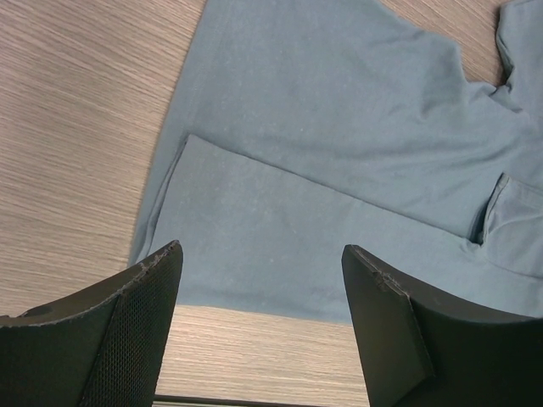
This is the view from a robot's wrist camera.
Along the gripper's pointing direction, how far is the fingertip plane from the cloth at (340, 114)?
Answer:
Projected onto the approach axis, the distance from the fingertips to the cloth at (340, 114) comes to 20.4 cm.
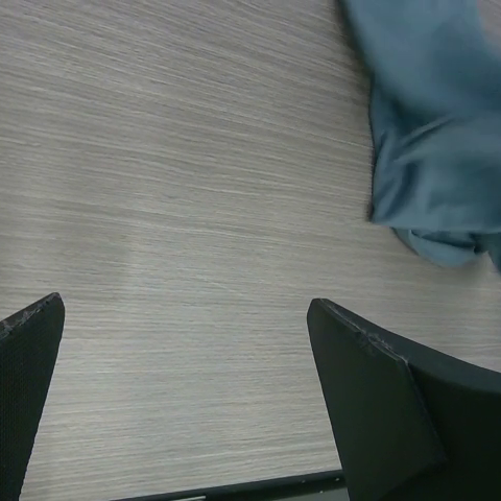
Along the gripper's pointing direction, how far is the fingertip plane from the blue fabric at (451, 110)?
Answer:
Projected onto the approach axis, the distance from the fingertips to the blue fabric at (451, 110) comes to 29.8 cm.
